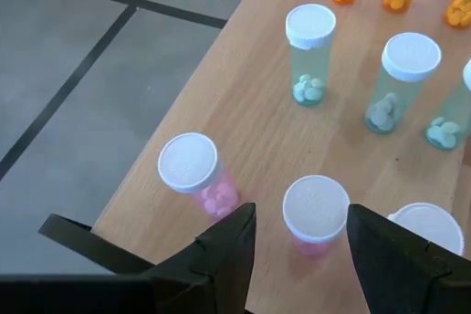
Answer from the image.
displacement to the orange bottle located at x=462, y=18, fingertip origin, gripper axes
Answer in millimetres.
126 mm right; 85 mm up; 149 mm forward
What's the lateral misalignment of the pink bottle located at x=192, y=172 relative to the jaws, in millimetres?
48 mm left
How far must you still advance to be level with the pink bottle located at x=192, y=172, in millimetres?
21 mm
